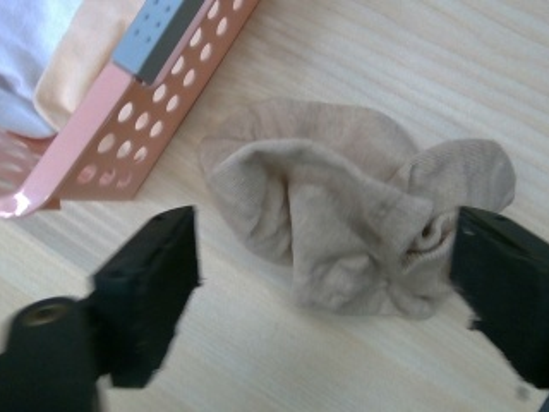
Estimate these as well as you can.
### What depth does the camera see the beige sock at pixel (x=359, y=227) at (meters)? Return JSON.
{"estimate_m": 0.171}

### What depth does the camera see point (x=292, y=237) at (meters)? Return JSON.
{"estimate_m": 0.184}

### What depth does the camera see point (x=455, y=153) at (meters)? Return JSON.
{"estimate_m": 0.170}

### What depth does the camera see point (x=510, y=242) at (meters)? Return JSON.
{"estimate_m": 0.074}

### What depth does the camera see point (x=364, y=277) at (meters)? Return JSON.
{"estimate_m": 0.179}

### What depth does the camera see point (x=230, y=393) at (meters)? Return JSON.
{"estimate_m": 0.198}

